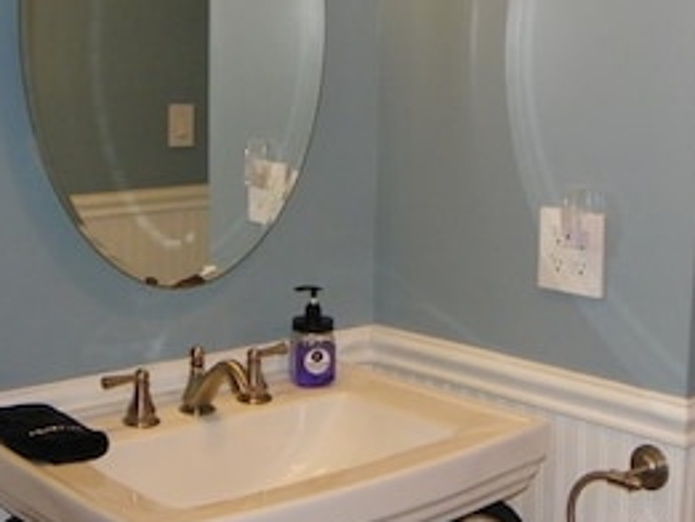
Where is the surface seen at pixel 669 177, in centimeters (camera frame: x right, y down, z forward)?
(46, -12, 173)

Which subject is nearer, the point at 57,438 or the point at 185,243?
the point at 57,438

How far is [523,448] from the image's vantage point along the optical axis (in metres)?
1.75

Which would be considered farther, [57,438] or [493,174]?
[493,174]

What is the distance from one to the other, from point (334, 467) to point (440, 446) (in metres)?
0.33

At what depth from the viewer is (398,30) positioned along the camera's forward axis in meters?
2.13

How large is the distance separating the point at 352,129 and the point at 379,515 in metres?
0.82

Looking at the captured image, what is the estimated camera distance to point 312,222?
6.98 feet

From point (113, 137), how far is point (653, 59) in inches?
31.3

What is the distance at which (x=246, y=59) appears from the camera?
2.01 m

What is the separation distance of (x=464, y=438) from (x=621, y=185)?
44 centimetres

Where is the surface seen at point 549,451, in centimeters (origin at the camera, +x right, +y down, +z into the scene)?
(32, 30, 193)

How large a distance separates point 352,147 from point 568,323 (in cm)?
52

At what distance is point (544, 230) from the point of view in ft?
6.23

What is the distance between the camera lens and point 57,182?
70.8 inches

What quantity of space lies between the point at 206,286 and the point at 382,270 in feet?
1.17

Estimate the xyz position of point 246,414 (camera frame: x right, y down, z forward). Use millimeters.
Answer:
(-153, 235, 1894)

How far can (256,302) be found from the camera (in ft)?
6.77

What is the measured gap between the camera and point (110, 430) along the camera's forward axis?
182cm

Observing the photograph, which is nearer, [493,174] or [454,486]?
[454,486]

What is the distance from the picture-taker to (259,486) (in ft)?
6.21
